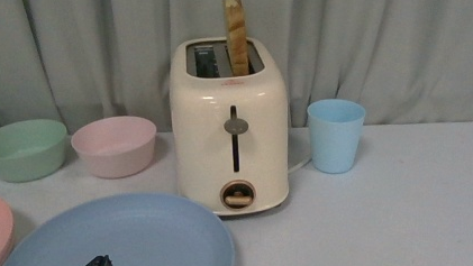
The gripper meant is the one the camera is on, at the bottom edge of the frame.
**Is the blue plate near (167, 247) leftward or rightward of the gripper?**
That's left.

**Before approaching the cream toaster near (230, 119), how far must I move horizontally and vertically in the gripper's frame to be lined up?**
Move 0.018 meters to the left and 0.126 meters down.

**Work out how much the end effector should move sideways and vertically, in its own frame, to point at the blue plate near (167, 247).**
In the gripper frame, pointing the fingers straight at the blue plate near (167, 247) calls for a shift of 0.088 meters to the left and 0.261 meters down.

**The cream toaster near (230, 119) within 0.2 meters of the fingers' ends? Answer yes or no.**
No.

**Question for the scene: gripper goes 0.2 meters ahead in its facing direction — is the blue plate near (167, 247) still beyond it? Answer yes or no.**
Yes.

